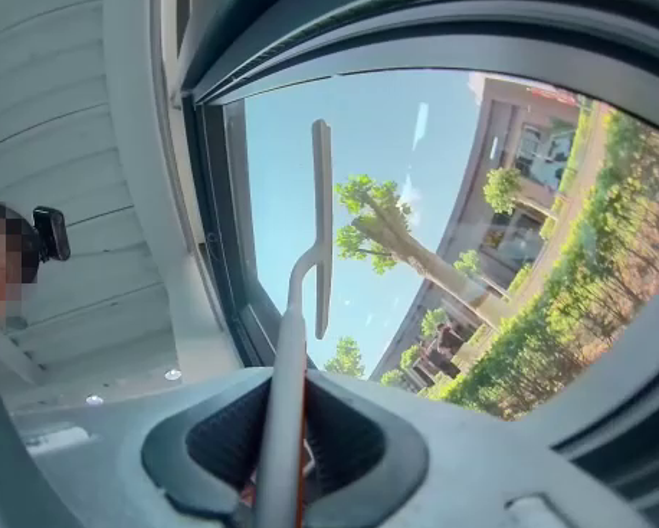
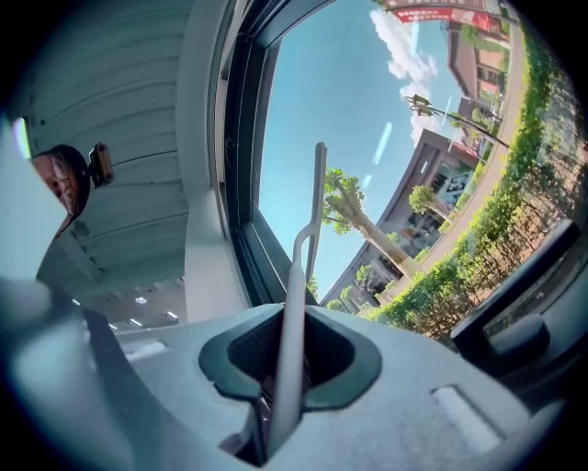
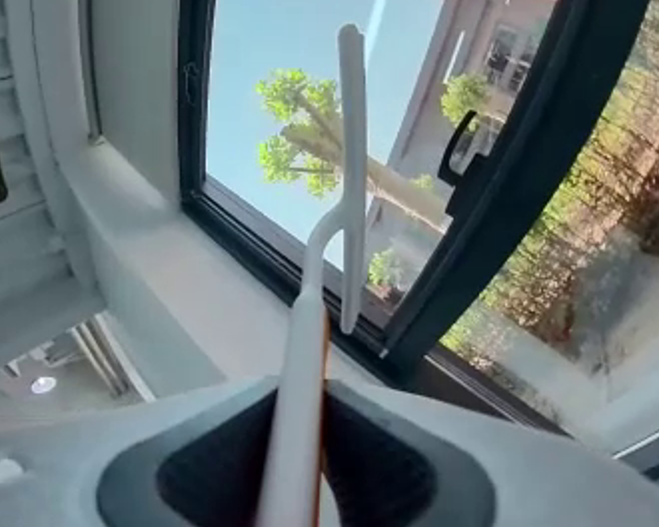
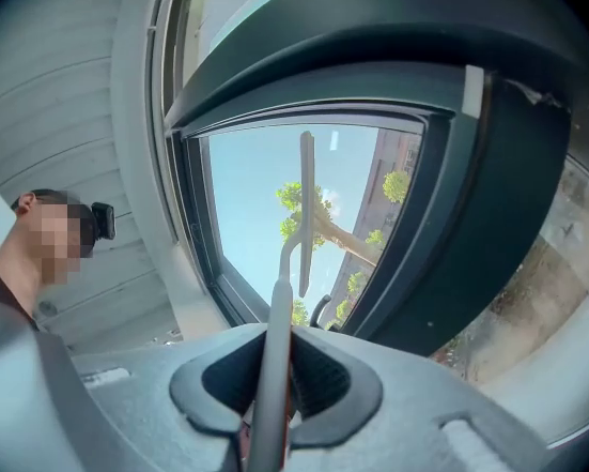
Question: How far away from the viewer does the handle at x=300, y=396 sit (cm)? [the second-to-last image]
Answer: about 9.6cm

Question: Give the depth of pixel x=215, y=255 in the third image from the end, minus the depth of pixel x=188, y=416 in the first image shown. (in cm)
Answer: 53.7cm

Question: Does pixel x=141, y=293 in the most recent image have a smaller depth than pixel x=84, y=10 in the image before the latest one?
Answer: no

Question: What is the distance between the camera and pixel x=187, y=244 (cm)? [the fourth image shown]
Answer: about 65.2cm

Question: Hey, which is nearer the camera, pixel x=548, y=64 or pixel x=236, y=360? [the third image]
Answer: pixel x=548, y=64

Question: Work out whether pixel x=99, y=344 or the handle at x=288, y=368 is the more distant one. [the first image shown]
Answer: pixel x=99, y=344

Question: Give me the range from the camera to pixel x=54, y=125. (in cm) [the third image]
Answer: about 92.7cm

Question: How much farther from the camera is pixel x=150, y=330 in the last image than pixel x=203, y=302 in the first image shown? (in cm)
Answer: 45.6cm

